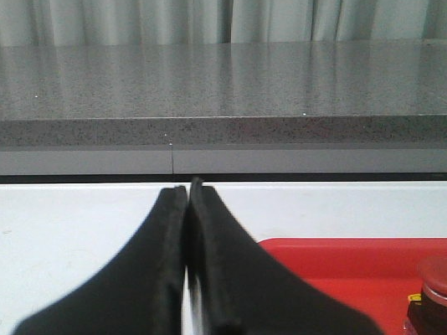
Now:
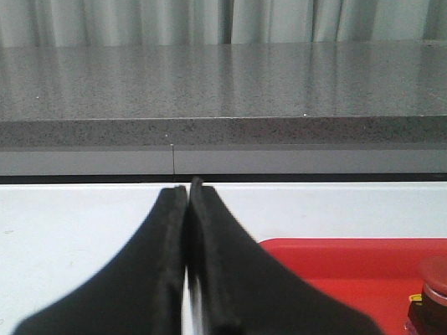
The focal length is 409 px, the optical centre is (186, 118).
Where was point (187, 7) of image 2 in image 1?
[187, 7]
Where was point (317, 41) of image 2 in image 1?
[317, 40]
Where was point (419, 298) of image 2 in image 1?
[418, 298]
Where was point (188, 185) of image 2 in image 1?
[188, 185]
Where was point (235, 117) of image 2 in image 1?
[234, 117]
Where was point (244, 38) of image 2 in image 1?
[244, 38]
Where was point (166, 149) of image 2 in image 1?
[166, 149]
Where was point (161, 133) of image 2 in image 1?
[160, 132]
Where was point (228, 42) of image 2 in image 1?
[227, 41]
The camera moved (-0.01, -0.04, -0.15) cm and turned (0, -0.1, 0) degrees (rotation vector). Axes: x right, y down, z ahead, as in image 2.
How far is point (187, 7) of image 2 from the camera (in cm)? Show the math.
In image 1: (187, 7)
Lens distortion: small
With the camera's turn undone = (187, 7) rotated by (0, 0.1, 0) degrees = (188, 7)
Parallax in x = 188 - 187 = 1 px, too small to triangulate
Depth by eye ≈ 114.6 cm
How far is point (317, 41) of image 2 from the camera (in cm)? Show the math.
In image 1: (317, 40)
Lens distortion: small
With the camera's turn undone = (317, 40) rotated by (0, 0.1, 0) degrees = (318, 40)
Parallax in x = 318 - 317 = 1 px, too small to triangulate
Depth by eye ≈ 113.2 cm
